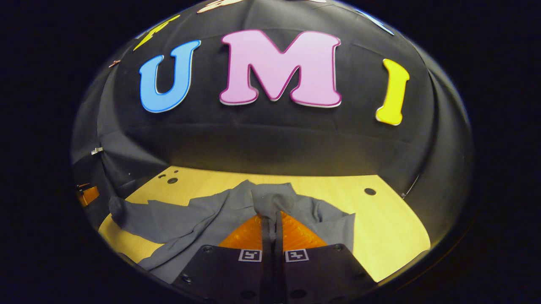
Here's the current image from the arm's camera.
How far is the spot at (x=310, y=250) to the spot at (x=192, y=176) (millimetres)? I'd say 600 millimetres.
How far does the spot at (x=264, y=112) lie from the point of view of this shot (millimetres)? About 379 millimetres from the camera.
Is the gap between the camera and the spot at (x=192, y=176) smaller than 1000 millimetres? yes
